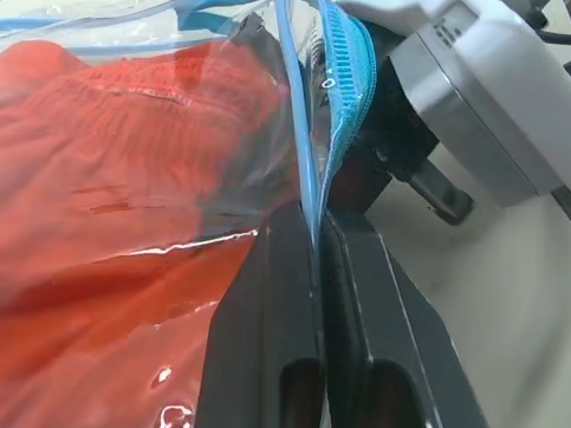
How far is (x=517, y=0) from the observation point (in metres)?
0.153

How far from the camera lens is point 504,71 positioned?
9.8 cm

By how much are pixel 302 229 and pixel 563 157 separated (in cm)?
6.8

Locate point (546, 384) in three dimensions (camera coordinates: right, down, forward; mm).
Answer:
(93, 61, 168)

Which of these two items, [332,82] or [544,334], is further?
[544,334]

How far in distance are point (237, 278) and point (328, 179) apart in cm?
3.1

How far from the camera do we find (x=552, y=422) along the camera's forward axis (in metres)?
0.161

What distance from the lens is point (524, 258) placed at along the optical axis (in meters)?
0.198

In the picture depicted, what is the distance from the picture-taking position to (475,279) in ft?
0.625

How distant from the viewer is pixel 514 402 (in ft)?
0.540

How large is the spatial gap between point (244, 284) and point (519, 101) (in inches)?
2.90

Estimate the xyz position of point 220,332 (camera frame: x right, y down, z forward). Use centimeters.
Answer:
(-0.9, 1.6, 6.3)

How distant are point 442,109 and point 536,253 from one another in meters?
0.121

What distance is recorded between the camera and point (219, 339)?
0.062 meters

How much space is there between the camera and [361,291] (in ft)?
0.220

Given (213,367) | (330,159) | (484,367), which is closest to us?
(213,367)

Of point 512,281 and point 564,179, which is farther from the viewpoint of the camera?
point 512,281

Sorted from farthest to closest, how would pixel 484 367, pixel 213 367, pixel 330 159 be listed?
pixel 484 367, pixel 330 159, pixel 213 367

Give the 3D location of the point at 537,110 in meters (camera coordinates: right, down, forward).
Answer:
(0.055, -0.023, 0.101)

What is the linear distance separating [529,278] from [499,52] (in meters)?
0.124

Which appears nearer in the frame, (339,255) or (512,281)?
(339,255)

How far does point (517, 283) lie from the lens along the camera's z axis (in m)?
0.191

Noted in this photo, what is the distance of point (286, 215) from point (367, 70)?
0.134 ft
